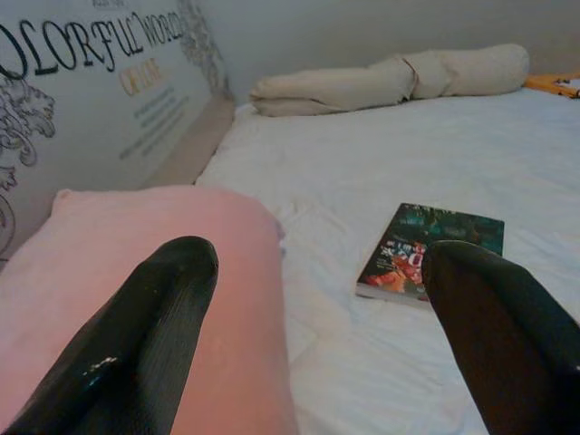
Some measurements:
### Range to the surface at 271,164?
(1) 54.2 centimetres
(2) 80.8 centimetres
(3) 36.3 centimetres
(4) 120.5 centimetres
(2) 80.8 centimetres

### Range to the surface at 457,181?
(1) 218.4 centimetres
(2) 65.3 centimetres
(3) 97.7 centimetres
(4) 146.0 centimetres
(2) 65.3 centimetres

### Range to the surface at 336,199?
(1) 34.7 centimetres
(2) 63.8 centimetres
(2) 63.8 centimetres

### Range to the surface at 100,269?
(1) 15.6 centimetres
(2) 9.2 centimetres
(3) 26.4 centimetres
(3) 26.4 centimetres

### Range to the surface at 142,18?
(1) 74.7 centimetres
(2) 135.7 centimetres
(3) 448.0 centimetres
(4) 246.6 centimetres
(1) 74.7 centimetres

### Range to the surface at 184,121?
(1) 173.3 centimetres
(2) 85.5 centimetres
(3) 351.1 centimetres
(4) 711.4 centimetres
(2) 85.5 centimetres

